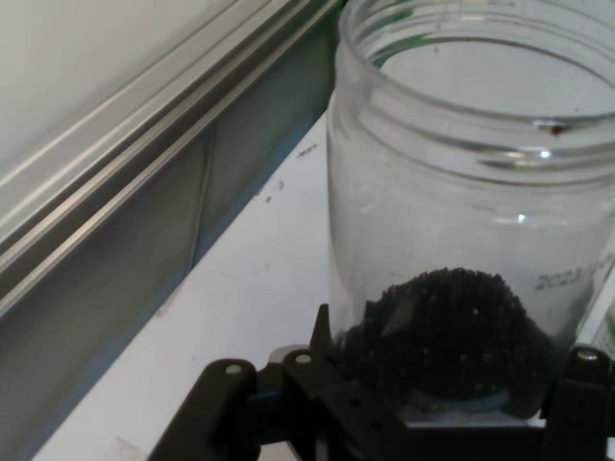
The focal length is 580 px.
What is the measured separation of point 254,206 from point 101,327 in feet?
1.01

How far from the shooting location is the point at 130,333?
0.65m

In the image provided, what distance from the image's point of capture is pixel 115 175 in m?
0.44

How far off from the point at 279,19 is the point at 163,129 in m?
0.19

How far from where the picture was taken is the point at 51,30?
437 mm

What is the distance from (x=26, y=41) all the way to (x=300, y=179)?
0.23 m

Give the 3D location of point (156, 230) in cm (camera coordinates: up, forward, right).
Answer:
(0.0, 62.0, -16.2)

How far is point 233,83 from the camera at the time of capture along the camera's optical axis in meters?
0.54

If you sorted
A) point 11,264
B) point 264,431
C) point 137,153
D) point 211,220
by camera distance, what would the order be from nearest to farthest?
point 264,431
point 11,264
point 137,153
point 211,220

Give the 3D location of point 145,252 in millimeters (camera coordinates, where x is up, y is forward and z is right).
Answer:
(-23, 618, -172)

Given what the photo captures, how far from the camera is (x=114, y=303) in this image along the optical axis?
1.970ft

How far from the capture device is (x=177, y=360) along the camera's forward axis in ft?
0.96

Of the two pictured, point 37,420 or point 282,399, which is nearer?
point 282,399

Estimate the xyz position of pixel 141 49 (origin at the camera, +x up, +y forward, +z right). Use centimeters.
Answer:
(16.1, 52.0, -14.7)

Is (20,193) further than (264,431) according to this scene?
Yes

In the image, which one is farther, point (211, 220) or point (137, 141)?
point (211, 220)

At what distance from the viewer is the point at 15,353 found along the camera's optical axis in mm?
489

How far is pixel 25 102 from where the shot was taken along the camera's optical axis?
436 millimetres

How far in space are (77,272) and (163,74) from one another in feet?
0.63

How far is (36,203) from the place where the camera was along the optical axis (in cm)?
39.4

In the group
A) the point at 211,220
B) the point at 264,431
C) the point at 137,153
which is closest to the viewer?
the point at 264,431

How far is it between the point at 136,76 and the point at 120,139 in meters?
0.08

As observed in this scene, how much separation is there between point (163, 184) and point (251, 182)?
19.8cm
